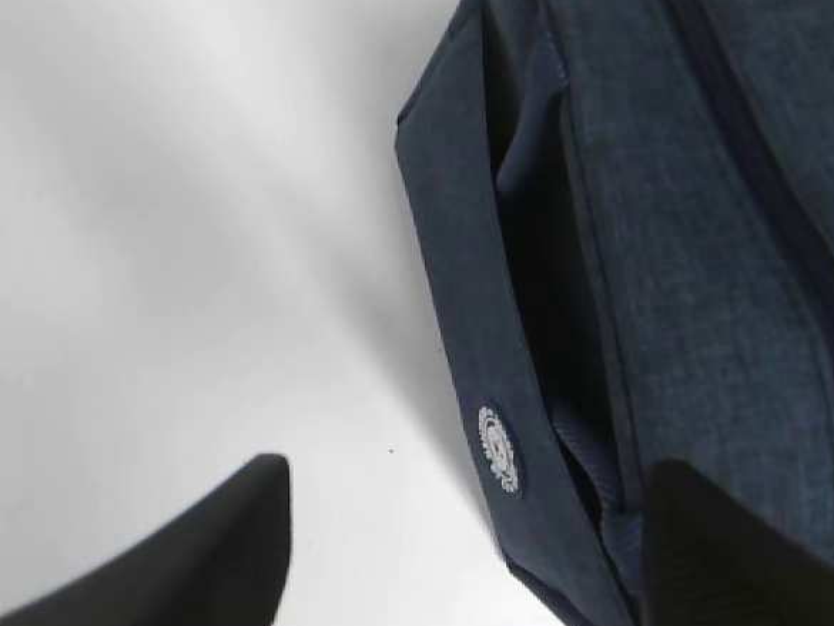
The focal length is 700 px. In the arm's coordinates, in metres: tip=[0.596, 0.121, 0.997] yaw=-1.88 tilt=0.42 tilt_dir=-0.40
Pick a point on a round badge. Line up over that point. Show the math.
Round badge: pixel (501, 449)
Spot straight below the gripper: (445, 403)
Gap right in the image: about 0.014 m
Gap up in the image: about -0.004 m
Image right, in the arm's axes = (cos(yaw), sin(yaw)) = (cos(-1.88), sin(-1.88)) = (-0.304, -0.953)
Image up, in the arm's axes = (-sin(yaw), cos(yaw)) = (0.953, -0.304)
Move = gap right * image right + gap up * image up = 0.014 * (-0.304, -0.953) + (-0.004) * (0.953, -0.304) = (-0.008, -0.012) m
New position = tip + move = (0.596, 0.121) + (-0.008, -0.012) = (0.588, 0.109) m
Distance to move = sqrt((-0.008)^2 + (-0.012)^2) = 0.014 m
Lined up before the move (within 0.02 m)? 0.014 < 0.02, so yes
